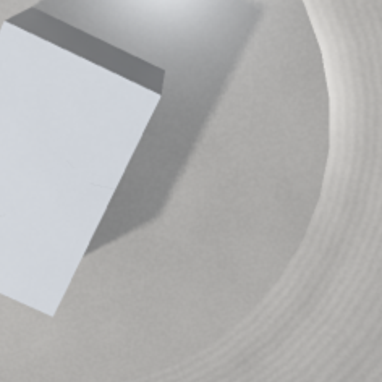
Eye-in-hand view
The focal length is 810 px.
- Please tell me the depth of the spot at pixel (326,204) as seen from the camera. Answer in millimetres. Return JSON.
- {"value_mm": 166}
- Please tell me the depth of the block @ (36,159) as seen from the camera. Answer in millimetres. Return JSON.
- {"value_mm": 138}
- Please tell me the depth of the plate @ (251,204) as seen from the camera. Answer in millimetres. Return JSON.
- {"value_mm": 166}
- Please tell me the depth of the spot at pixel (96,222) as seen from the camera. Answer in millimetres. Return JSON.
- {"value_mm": 141}
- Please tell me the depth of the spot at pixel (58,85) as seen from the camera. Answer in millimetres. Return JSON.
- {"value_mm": 134}
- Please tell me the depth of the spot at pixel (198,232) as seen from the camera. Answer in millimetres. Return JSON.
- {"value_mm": 168}
